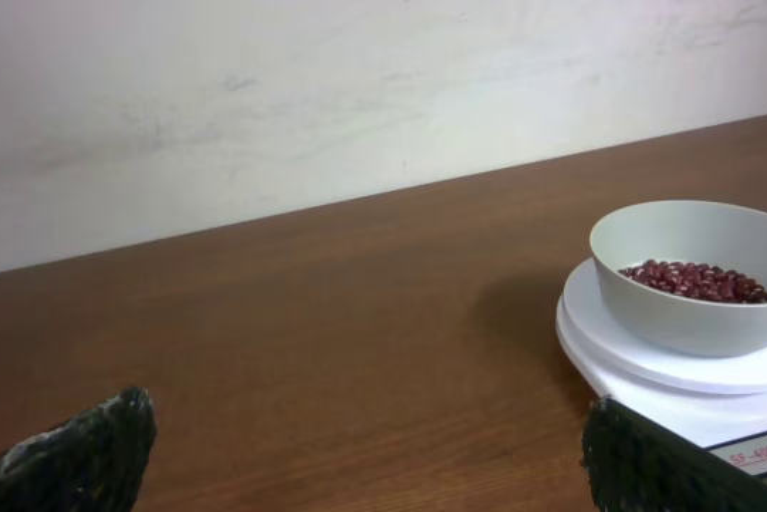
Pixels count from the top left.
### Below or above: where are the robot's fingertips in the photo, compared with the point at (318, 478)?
above

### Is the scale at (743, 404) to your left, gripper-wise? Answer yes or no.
no

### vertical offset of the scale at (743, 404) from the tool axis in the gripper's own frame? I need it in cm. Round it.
11 cm down

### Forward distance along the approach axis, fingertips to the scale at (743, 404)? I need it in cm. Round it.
12 cm

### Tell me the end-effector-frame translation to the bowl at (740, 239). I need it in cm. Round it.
24 cm to the right, 5 cm down, 21 cm forward

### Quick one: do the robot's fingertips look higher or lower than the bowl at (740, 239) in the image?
lower

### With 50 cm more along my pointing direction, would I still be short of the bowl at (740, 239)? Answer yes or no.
no

